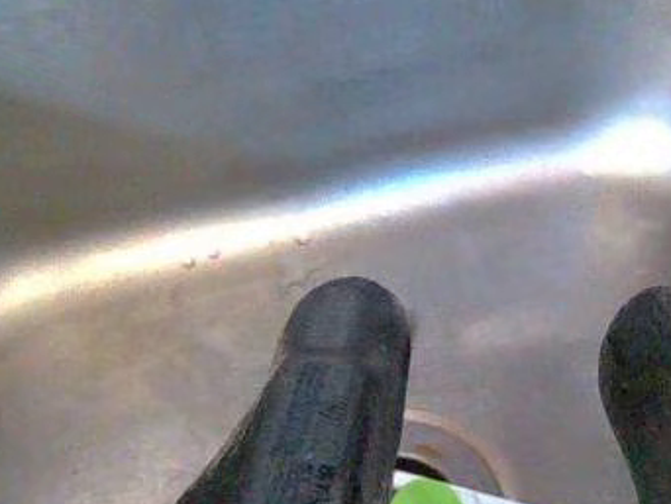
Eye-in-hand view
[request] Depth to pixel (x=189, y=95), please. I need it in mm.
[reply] Somewhere near 302 mm.
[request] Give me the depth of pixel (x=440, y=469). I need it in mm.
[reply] Maybe 287 mm.
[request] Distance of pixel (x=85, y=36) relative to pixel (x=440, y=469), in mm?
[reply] I'd say 195 mm.
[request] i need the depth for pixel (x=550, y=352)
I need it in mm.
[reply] Somewhere near 309 mm.
